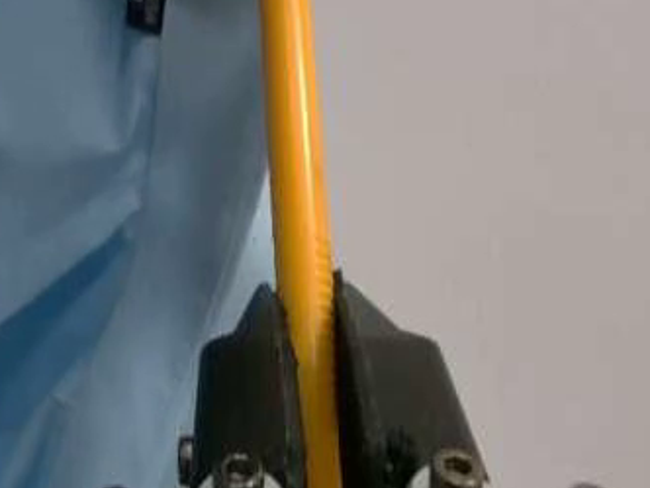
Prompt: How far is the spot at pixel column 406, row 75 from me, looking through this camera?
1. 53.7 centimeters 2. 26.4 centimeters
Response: 1.

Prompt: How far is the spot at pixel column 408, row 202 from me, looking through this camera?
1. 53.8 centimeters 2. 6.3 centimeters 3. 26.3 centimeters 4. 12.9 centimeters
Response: 1.

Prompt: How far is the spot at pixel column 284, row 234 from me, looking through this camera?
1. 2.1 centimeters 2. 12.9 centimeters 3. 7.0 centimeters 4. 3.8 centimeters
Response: 2.

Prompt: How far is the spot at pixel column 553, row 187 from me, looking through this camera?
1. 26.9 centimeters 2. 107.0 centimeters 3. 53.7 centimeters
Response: 3.

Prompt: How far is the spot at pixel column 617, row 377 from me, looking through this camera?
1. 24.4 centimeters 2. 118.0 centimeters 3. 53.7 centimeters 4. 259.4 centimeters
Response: 3.

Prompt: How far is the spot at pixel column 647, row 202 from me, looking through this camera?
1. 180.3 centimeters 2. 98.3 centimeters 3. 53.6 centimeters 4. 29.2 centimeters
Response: 3.

